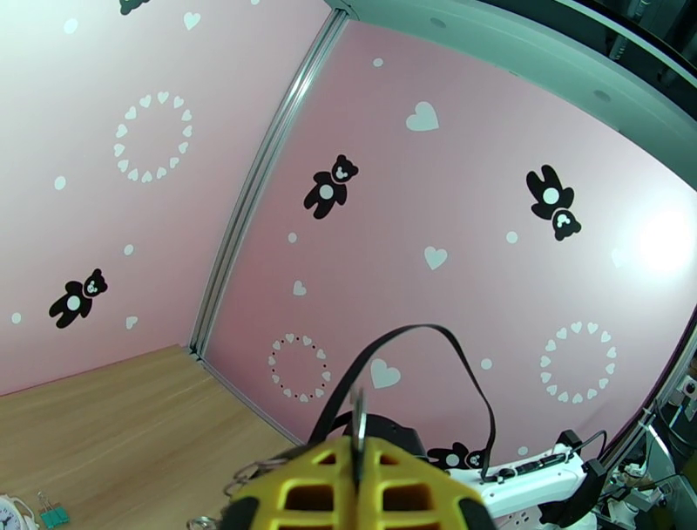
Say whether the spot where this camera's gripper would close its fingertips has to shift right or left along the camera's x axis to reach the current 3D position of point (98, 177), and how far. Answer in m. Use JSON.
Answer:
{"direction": "left", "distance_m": 0.445}

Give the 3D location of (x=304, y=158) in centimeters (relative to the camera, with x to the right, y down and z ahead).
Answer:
(-12.4, -26.2, 80.3)

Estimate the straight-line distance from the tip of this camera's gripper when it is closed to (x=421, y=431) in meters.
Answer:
0.731

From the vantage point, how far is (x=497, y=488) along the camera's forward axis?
0.304 m

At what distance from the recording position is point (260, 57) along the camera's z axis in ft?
2.139

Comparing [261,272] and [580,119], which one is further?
[261,272]

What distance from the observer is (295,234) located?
0.822 m

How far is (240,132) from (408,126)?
1.195 ft

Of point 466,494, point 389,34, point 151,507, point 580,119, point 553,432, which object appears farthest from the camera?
point 389,34

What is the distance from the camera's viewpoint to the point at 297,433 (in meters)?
0.862

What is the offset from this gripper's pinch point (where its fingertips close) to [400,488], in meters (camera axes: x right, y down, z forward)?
(0.007, -0.001, -0.020)

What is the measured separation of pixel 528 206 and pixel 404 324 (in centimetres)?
34.2

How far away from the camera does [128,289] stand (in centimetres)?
65.6

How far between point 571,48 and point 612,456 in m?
2.206

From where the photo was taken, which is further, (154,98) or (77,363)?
(77,363)

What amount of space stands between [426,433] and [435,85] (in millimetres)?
744

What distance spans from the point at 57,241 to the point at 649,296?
1094 mm

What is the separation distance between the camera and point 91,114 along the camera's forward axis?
406 millimetres

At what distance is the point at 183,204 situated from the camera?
27.55 inches

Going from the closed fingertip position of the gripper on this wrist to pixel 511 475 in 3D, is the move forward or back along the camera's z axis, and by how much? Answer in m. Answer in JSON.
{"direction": "forward", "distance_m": 0.231}

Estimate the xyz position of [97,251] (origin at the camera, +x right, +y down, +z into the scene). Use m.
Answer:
(-0.488, -0.041, 0.544)

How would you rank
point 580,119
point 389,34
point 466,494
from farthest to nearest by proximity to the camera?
1. point 389,34
2. point 580,119
3. point 466,494

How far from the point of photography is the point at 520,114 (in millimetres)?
617

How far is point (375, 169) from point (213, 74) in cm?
39.0

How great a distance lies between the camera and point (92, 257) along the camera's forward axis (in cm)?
53.8

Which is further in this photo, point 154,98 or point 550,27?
point 550,27

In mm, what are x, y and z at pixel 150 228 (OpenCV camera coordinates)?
(-422, -90, 646)
